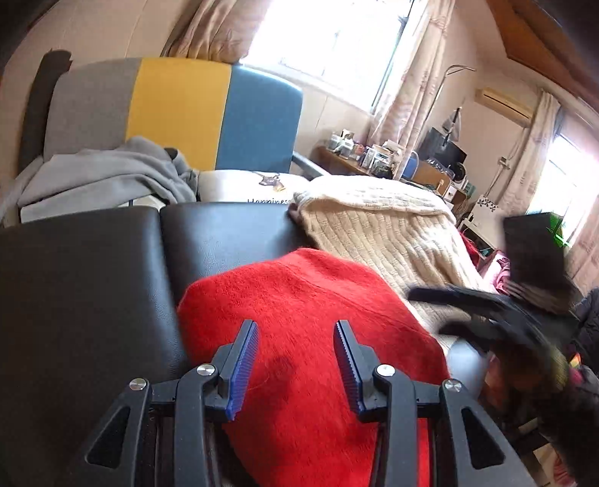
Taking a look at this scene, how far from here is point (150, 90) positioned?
577 millimetres

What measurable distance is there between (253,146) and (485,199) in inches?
108.82

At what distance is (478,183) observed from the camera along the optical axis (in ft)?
7.37

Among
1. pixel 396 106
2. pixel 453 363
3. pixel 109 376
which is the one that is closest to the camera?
pixel 109 376

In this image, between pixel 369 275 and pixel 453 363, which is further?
pixel 453 363

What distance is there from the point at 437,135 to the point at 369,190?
7.329 feet

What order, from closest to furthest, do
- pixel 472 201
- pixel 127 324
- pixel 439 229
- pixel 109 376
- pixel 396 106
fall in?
pixel 109 376 < pixel 127 324 < pixel 439 229 < pixel 396 106 < pixel 472 201

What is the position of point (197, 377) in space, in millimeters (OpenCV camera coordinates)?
(-36, 47, 68)

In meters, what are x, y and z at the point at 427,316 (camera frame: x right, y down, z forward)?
(0.209, 0.115, 0.330)

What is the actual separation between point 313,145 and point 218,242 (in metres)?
1.27

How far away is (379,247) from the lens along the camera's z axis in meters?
0.43

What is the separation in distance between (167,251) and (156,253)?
0.02 metres

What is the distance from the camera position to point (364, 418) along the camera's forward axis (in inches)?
2.43

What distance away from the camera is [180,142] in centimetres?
73.2

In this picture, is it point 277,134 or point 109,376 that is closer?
point 109,376

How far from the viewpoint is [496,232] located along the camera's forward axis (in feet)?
6.59

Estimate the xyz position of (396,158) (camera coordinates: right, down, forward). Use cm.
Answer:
(66.4, -59.1, 144.8)

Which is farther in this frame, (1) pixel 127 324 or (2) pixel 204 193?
(2) pixel 204 193

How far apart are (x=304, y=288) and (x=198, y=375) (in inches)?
5.04

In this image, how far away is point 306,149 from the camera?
142.7cm

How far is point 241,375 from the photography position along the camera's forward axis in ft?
0.26

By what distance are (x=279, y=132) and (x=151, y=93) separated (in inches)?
22.63

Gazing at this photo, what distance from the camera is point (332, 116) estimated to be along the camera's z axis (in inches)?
54.06
